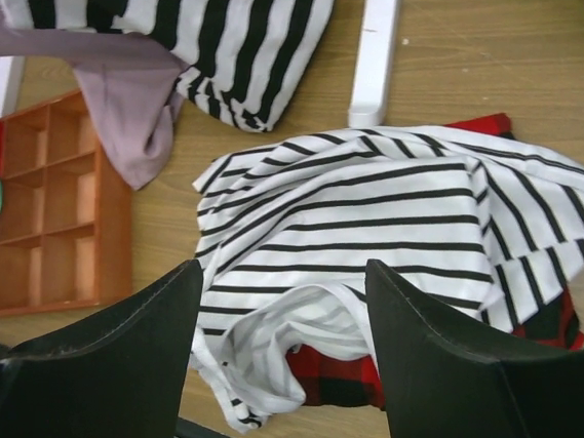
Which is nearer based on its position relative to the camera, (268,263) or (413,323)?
(413,323)

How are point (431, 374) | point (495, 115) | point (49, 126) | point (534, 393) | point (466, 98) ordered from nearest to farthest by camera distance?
point (534, 393)
point (431, 374)
point (495, 115)
point (466, 98)
point (49, 126)

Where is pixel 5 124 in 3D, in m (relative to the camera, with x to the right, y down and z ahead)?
(-0.379, -0.125, 0.533)

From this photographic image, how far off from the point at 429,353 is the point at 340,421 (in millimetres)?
318

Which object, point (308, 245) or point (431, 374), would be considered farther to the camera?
point (308, 245)

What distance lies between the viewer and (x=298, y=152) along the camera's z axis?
33.5 cm

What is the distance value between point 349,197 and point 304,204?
0.043m

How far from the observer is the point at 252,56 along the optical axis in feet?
1.114

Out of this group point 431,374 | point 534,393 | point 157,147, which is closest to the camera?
point 534,393

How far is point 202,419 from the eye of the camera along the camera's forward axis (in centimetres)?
40.6

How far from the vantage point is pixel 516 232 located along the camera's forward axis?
285mm

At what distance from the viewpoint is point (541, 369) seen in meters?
0.043

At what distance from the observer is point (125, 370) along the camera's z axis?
85 millimetres

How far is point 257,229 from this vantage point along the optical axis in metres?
0.344

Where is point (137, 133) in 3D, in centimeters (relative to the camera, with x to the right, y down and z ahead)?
(-17.3, -9.5, 45.0)

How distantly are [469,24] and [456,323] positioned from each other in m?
0.366

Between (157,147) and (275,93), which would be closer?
(275,93)

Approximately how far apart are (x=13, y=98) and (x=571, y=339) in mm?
748

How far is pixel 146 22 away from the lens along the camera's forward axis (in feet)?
0.869

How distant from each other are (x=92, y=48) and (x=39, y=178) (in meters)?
0.217

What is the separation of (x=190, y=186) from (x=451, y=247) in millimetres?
297

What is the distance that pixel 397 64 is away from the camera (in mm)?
384

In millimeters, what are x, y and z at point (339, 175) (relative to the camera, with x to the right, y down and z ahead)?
(36, -33, 307)
